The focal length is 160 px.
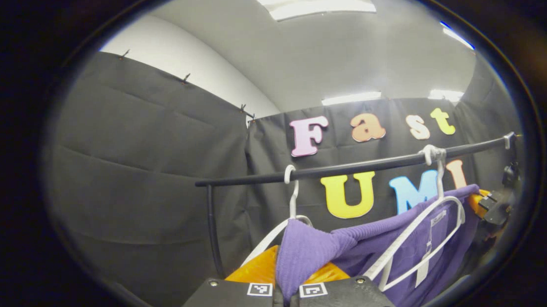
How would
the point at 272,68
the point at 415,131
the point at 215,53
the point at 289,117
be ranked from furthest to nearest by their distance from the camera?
the point at 272,68 → the point at 215,53 → the point at 289,117 → the point at 415,131

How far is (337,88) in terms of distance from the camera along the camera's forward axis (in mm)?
2447

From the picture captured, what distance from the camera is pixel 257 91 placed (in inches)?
94.18

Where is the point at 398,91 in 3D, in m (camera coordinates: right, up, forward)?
(2.256, 1.371, 2.006)

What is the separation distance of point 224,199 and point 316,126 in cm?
84.2

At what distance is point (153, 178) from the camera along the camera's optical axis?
1.917 ft

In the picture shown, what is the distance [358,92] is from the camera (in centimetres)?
241.0

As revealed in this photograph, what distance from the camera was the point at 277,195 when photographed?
94.6cm

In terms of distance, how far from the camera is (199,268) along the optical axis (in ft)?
1.770

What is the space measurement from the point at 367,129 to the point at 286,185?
0.706 m

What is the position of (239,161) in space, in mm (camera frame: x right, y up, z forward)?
(-252, -66, 1136)

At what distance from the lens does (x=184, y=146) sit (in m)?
0.812

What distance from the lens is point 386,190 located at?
0.712 meters

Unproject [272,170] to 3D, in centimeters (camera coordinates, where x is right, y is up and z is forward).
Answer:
(-0.6, -12.8, 106.7)

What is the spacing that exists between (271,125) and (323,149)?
1.595 ft

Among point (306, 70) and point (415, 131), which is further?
point (306, 70)

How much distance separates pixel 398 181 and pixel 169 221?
1.243 m

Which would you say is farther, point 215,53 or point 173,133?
point 215,53

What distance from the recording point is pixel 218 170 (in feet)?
3.147

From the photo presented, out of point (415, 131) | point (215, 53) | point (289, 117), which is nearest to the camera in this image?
point (415, 131)

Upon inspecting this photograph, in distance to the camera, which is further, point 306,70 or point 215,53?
point 306,70

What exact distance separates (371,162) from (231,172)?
0.952 meters

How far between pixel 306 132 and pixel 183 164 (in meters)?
0.842
